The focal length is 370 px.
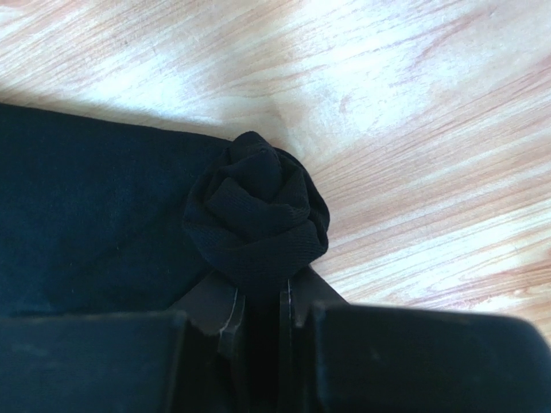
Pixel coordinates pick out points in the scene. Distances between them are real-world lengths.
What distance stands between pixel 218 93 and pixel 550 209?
14.8 cm

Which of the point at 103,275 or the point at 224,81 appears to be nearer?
the point at 224,81

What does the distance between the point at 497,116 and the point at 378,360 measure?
0.14 m

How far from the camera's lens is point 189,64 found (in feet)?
0.44

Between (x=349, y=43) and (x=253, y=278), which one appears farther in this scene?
(x=349, y=43)

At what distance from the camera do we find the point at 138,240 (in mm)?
160

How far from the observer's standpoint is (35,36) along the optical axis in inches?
5.16

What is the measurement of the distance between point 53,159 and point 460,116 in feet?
0.53

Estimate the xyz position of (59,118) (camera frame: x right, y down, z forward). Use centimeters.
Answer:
(-8.5, -3.5, 14.2)

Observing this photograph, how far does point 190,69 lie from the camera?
0.14 meters

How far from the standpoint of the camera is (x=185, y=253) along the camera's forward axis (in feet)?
0.54

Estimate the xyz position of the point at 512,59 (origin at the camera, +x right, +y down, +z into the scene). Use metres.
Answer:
(0.084, -0.052, 0.133)

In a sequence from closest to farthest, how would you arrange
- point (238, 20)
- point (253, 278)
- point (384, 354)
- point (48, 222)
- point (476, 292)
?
1. point (384, 354)
2. point (253, 278)
3. point (238, 20)
4. point (48, 222)
5. point (476, 292)

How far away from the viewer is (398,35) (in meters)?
0.13

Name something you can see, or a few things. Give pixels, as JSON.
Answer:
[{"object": "black t-shirt", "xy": [259, 215]}]

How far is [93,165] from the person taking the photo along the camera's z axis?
0.481 feet

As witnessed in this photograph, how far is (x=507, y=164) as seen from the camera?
15.2 centimetres

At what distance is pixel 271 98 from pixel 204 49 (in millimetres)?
30
